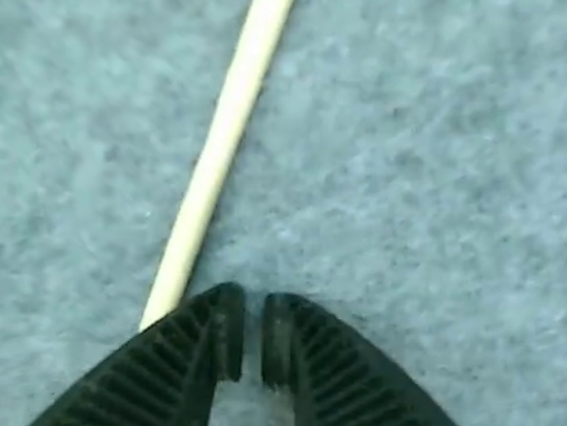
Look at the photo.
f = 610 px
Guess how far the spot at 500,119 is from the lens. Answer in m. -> Approx. 0.111 m
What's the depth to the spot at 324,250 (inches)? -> Approx. 4.9 in
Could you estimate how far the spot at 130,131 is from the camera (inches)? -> Approx. 4.6 in
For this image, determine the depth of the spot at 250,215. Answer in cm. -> Approx. 12.2 cm
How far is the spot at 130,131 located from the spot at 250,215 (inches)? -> Approx. 1.1 in
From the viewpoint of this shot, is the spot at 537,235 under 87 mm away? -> No
